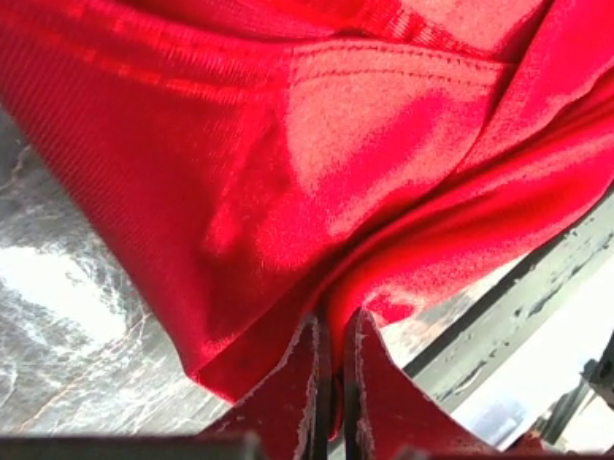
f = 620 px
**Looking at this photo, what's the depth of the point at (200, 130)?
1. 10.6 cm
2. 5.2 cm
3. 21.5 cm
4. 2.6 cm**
1

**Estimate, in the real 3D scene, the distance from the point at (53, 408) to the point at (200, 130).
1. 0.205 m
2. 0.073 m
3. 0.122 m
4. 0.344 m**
2

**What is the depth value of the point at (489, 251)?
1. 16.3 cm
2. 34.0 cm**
1

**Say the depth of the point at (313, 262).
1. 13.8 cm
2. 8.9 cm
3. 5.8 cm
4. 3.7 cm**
1

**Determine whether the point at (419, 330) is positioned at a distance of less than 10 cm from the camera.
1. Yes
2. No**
2

